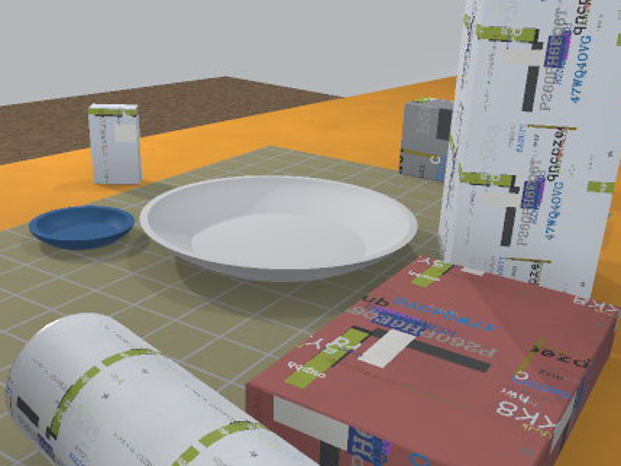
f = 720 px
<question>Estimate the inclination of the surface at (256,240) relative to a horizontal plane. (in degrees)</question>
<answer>0</answer>
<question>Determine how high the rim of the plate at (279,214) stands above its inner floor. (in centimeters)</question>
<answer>2</answer>
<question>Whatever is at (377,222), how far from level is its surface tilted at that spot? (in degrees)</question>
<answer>33</answer>
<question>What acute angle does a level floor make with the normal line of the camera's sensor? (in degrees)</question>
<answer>21</answer>
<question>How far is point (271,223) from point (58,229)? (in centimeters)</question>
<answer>15</answer>
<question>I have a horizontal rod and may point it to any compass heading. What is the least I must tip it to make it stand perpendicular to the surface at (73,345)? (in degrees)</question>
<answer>73</answer>
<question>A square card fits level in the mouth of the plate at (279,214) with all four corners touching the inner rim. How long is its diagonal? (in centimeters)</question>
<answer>17</answer>
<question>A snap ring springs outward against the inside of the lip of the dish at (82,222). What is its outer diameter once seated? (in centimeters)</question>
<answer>6</answer>
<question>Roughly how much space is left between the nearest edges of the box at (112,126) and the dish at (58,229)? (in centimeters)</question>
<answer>9</answer>
